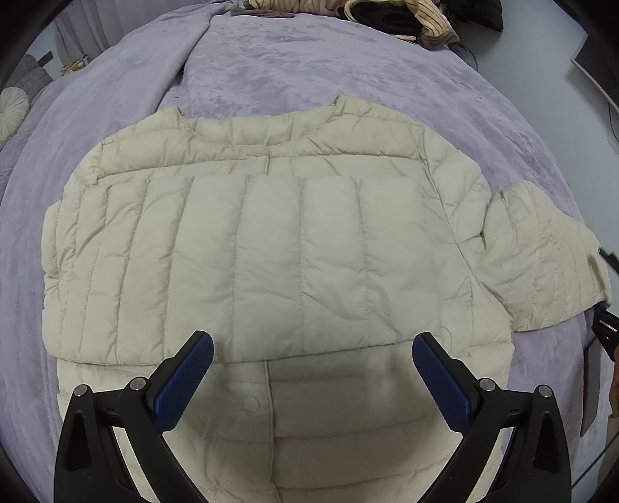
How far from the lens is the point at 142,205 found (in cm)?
14.9

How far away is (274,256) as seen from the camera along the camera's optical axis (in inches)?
6.09

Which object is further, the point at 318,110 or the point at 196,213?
the point at 318,110

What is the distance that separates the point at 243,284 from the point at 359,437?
124 millimetres

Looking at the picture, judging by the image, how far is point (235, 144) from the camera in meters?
0.19

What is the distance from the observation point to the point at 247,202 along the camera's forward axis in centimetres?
16.0

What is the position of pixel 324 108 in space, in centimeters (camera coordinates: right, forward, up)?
(1.4, 20.5, 15.6)

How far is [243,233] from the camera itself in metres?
0.15

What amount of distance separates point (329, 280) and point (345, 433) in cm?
10.1

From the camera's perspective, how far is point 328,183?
172mm

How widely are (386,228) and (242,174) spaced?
0.12m

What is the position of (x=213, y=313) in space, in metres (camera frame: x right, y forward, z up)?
(-0.060, 0.136, -0.031)

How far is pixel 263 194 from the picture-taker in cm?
16.5

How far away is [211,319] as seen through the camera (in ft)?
0.44

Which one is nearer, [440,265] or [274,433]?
[274,433]

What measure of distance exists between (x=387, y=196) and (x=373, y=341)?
0.10 meters

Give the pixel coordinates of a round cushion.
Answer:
(12,112)

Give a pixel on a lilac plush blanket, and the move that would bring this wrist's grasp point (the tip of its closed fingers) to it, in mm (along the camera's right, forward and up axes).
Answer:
(309, 69), offset (-2, 136, 318)

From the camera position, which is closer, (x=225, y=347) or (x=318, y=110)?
(x=225, y=347)
